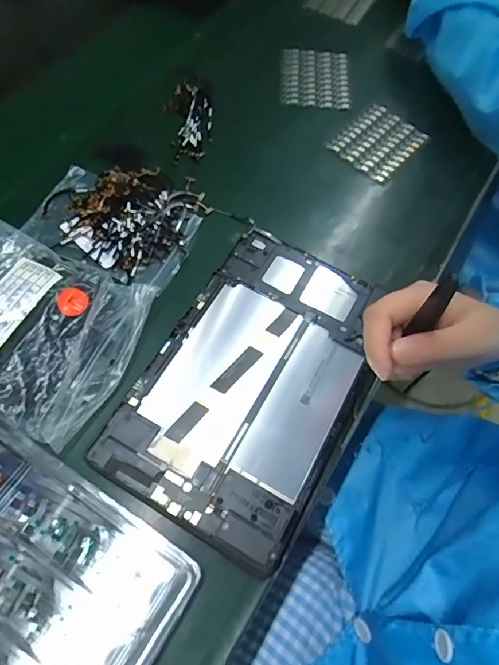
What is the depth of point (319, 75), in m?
0.524
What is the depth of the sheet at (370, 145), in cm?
49.3
